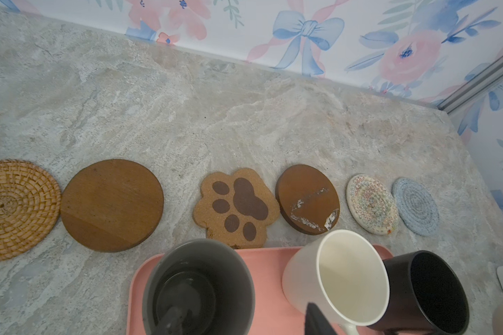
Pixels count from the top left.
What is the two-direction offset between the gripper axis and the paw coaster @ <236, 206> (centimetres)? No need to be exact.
1 to the left, 9 down
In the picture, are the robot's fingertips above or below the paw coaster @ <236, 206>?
below
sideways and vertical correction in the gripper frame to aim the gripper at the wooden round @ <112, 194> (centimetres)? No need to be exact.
15 to the left, 5 down
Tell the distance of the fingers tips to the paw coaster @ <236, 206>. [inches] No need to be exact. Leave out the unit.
9
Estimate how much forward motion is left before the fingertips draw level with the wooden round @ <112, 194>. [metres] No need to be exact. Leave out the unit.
0.18
